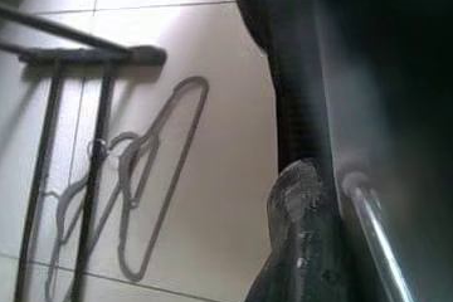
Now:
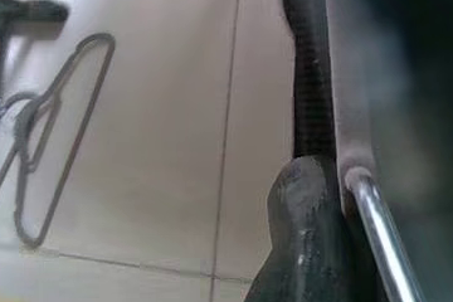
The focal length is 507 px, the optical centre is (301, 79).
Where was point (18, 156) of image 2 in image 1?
[121, 193]
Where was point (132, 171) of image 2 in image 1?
[225, 210]
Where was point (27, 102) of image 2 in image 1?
[129, 142]
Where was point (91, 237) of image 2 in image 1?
[187, 273]
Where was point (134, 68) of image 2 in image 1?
[226, 109]
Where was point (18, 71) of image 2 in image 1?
[122, 112]
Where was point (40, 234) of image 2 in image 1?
[141, 268]
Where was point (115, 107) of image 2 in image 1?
[208, 147]
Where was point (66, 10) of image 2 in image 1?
[164, 55]
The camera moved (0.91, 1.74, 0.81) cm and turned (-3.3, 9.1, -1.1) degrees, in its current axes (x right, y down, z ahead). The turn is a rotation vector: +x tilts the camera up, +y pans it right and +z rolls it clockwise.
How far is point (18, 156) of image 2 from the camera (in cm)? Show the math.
In image 1: (121, 193)
Lens distortion: small
With the camera's turn undone = (121, 193) rotated by (3.3, -9.1, 1.1) degrees = (25, 165)
Disparity in y = 165 - 156 = 9 px, too small to triangulate
Estimated depth: about 88.2 cm
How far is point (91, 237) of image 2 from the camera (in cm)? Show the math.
In image 1: (187, 273)
Lens distortion: small
With the camera's turn undone = (187, 273) rotated by (3.3, -9.1, 1.1) degrees = (98, 246)
Disparity in y = 246 - 237 = 9 px, too small to triangulate
Estimated depth: about 83.7 cm
